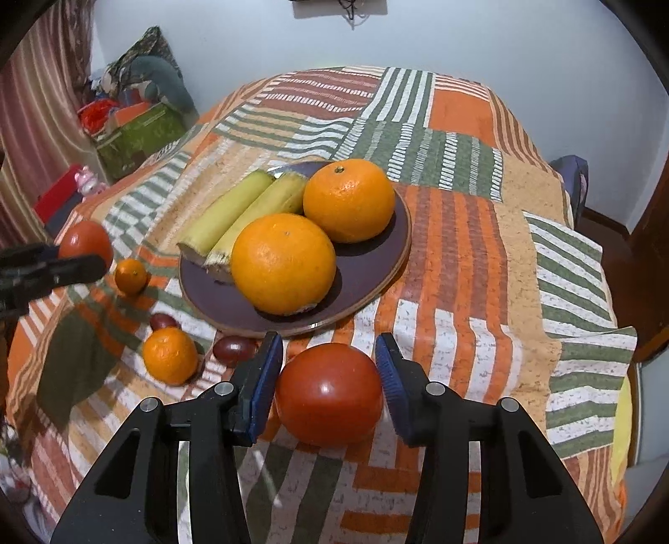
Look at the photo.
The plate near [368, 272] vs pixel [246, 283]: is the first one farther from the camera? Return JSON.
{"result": true}
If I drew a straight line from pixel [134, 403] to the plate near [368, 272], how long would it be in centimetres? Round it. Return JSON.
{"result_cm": 18}
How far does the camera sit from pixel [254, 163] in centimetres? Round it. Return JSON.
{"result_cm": 30}
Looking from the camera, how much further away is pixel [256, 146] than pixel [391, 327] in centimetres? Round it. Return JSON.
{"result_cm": 18}
